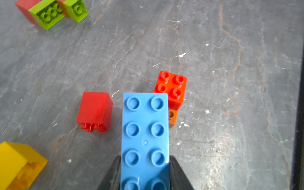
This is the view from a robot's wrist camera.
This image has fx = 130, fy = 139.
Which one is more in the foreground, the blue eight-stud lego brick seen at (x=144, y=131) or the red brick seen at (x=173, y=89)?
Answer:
blue eight-stud lego brick
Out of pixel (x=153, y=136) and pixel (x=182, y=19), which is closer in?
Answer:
pixel (x=153, y=136)
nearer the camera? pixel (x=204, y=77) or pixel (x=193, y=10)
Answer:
pixel (x=204, y=77)
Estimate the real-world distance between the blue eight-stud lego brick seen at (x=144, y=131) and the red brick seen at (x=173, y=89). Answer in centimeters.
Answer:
6.6
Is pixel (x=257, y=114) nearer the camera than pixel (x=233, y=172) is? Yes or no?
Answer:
no
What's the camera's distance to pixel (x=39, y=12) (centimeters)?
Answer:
22.3
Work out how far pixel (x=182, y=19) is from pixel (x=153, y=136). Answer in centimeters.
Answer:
26.5
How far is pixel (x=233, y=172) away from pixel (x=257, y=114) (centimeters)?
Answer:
8.9
